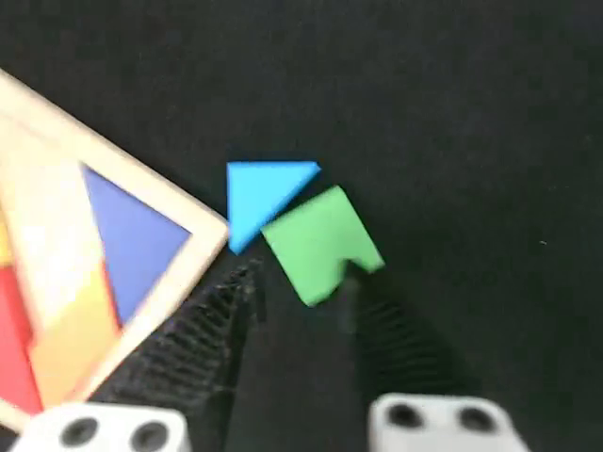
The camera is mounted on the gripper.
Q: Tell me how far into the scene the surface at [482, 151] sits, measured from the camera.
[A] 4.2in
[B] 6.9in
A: [B]
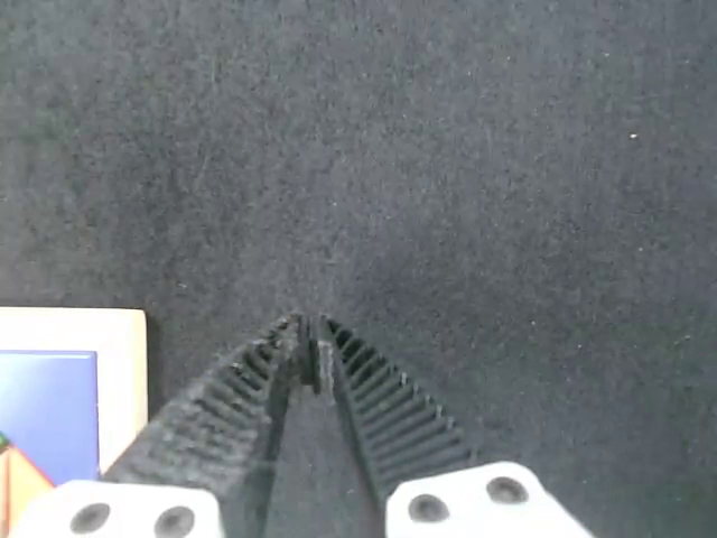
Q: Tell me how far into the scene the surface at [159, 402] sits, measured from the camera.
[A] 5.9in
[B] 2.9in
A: [A]
